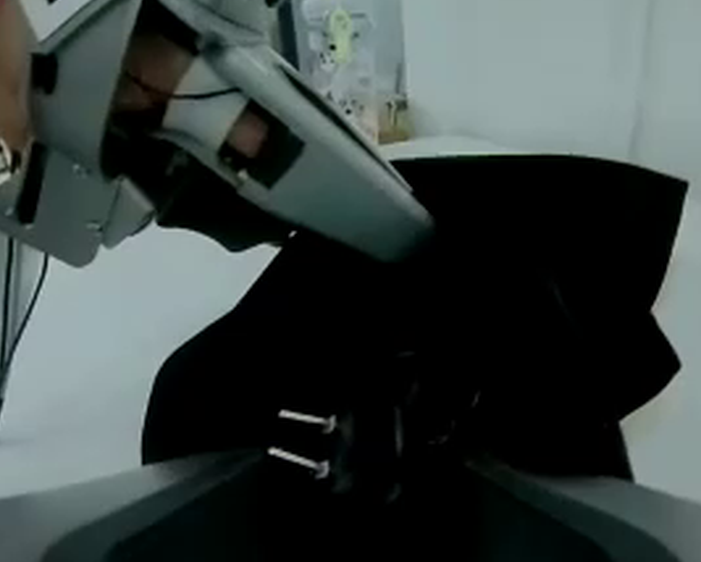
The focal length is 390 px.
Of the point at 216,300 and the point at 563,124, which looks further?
the point at 563,124

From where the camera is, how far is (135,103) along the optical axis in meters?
0.103

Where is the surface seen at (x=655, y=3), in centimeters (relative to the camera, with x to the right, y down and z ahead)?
(33.9, -30.7, 31.4)

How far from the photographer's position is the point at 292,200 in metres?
0.124

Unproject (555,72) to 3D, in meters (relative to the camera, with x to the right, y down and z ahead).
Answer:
(0.271, -0.276, 0.448)

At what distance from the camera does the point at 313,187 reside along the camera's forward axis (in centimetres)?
12.2

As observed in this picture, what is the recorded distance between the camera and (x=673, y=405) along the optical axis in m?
0.155

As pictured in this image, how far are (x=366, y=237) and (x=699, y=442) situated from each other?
175mm

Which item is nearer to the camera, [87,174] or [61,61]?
[61,61]

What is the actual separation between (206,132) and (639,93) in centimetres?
50.2

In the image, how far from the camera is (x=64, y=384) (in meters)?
0.229

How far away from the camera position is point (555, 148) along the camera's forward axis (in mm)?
496

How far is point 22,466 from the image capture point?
176 mm

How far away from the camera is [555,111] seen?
47.3 centimetres

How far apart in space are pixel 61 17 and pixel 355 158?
8.9cm

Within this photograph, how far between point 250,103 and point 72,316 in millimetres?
289

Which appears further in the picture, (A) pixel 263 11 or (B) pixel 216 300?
(B) pixel 216 300
